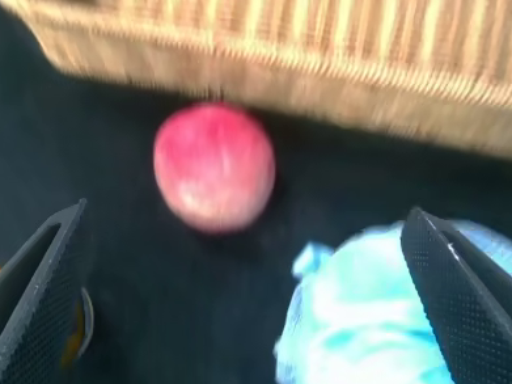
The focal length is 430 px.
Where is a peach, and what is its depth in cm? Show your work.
Position in the image: (215, 167)
Edge pixels: (214, 102), (214, 233)
Apparent span = 233 - 102 = 131 px
Actual span ≈ 7.1 cm
Depth = focal length * actual span / apparent span = 430 * 7.1 / 131 = 23.3 cm
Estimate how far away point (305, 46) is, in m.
0.28
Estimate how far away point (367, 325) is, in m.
0.18
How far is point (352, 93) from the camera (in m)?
0.23
